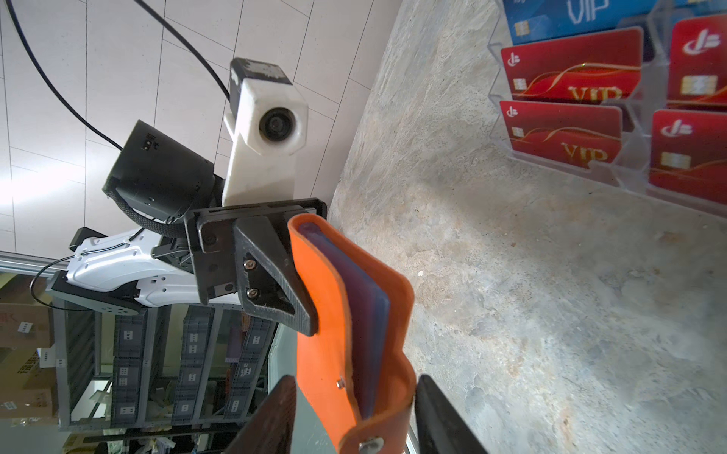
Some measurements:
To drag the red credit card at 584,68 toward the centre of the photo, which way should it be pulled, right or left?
left

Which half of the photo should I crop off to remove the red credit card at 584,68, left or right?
right

